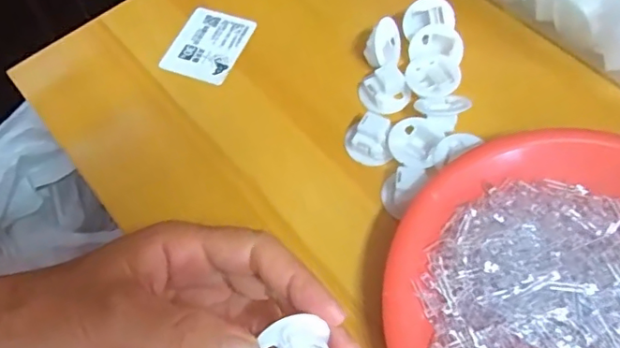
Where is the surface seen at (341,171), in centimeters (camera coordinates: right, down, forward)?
(1.9, -0.1, 33.5)

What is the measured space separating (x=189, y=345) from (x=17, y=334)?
7.8 cm

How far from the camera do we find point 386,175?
0.331 metres

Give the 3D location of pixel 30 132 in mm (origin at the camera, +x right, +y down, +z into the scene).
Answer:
(-301, -45, 599)

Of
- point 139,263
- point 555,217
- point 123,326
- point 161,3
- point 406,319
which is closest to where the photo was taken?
point 123,326

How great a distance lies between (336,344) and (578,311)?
4.80 inches

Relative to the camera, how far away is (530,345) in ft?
0.868

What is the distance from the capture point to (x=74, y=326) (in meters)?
0.215

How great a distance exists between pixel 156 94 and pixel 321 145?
0.398ft

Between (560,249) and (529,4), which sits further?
(529,4)

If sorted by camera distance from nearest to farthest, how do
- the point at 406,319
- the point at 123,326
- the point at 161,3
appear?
the point at 123,326, the point at 406,319, the point at 161,3

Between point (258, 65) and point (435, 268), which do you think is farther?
point (258, 65)

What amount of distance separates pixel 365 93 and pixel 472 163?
0.089 meters

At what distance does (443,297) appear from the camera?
279 millimetres

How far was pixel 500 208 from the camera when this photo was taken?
0.299 meters

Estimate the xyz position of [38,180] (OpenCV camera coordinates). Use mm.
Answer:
(-314, 7, 642)

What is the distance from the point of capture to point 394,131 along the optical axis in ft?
1.082

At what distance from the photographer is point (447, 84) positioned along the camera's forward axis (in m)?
0.364

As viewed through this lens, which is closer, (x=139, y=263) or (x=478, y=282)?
(x=139, y=263)

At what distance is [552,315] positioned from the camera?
0.265m

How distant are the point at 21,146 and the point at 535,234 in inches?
20.83

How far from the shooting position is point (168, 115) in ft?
1.212

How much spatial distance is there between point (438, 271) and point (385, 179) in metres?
0.068
